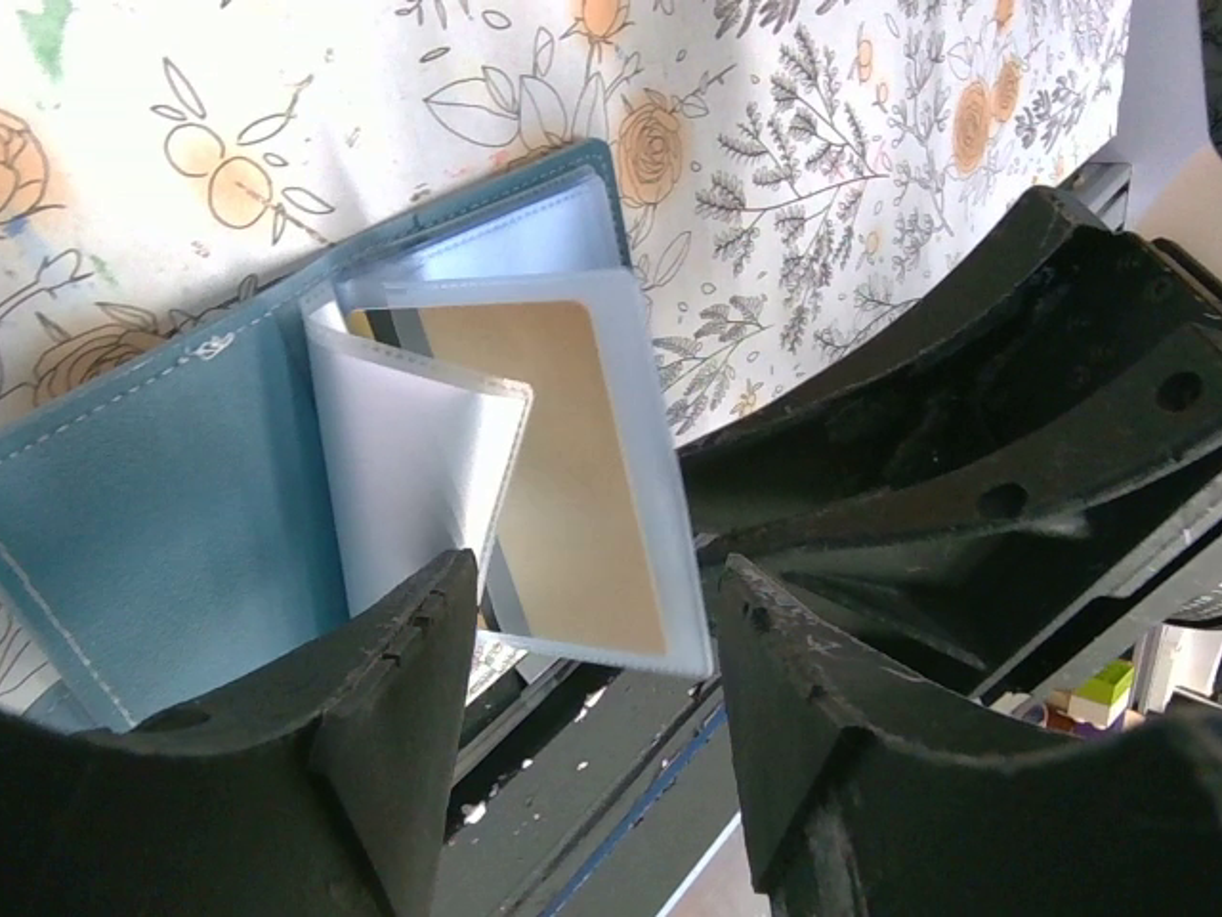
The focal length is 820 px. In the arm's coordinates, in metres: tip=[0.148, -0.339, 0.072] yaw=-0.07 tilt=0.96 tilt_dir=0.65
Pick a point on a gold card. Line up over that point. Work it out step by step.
Gold card: at (583, 478)
Where the gripper would land: (517, 541)
Gap right in the picture ~ 0.006 m
Gap up in the picture ~ 0.014 m
Picture right, in the arm's axes = (cos(yaw), sin(yaw)) = (cos(-0.07), sin(-0.07)) = (0.998, -0.070)
Picture up, in the arm's axes = (-sin(yaw), cos(yaw)) = (0.070, 0.998)
Move = gap right * picture right + gap up * picture up = 0.006 * (0.998, -0.070) + 0.014 * (0.070, 0.998) = (0.007, 0.014) m
New position = tip + move = (0.148, -0.339) + (0.007, 0.014) = (0.155, -0.325) m
Length of the move = sqrt(0.007**2 + 0.014**2) = 0.016 m
Lined up before moving (within 0.02 m)? 0.016 < 0.02, so yes
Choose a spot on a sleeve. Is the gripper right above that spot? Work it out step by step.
Sleeve: at (673, 575)
Where the gripper would land: (517, 541)
Gap right in the picture ~ 0.021 m
Gap up in the picture ~ -0.007 m
Picture right, in the arm's axes = (cos(yaw), sin(yaw)) = (cos(-0.07), sin(-0.07)) = (0.998, -0.070)
Picture up, in the arm's axes = (-sin(yaw), cos(yaw)) = (0.070, 0.998)
Move = gap right * picture right + gap up * picture up = 0.021 * (0.998, -0.070) + (-0.007) * (0.070, 0.998) = (0.020, -0.008) m
New position = tip + move = (0.148, -0.339) + (0.020, -0.008) = (0.168, -0.347) m
Length of the move = sqrt(0.020**2 + (-0.008)**2) = 0.022 m
Lined up (within 0.02 m)? 0.022 >= 0.02, so no
